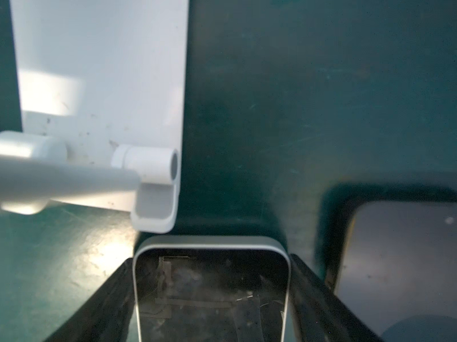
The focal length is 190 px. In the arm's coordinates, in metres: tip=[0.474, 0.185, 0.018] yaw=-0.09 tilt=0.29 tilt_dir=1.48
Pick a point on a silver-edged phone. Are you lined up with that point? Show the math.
Silver-edged phone: at (210, 295)
Going straight down, the gripper lands at: (205, 267)
Error right in the image ≈ 0.002 m
Error up in the image ≈ -0.006 m
Image right, in the arm's axes = (cos(yaw), sin(yaw)) = (cos(-0.09), sin(-0.09)) = (0.996, -0.090)
Image up, in the arm's axes = (-sin(yaw), cos(yaw)) = (0.090, 0.996)
Move = error right × image right + error up × image up = 0.002 × (0.996, -0.090) + (-0.006) × (0.090, 0.996) = (0.001, -0.006) m
New position = tip + move = (0.474, 0.185) + (0.001, -0.006) = (0.475, 0.179) m
Length of the move = √(0.001² + (-0.006)²) = 0.006 m
Lined up (within 0.02 m)? 0.006 < 0.02, so yes
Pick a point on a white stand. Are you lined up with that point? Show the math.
White stand: at (103, 88)
Going straight down, the gripper lands at: (205, 267)
Error right in the image ≈ -0.039 m
Error up in the image ≈ 0.078 m
Image right, in the arm's axes = (cos(yaw), sin(yaw)) = (cos(-0.09), sin(-0.09)) = (0.996, -0.090)
Image up, in the arm's axes = (-sin(yaw), cos(yaw)) = (0.090, 0.996)
Move = error right × image right + error up × image up = -0.039 × (0.996, -0.090) + 0.078 × (0.090, 0.996) = (-0.032, 0.081) m
New position = tip + move = (0.474, 0.185) + (-0.032, 0.081) = (0.442, 0.266) m
Length of the move = √((-0.032)² + 0.081²) = 0.087 m
Lined up (within 0.02 m)? 0.087 ≥ 0.02, so no
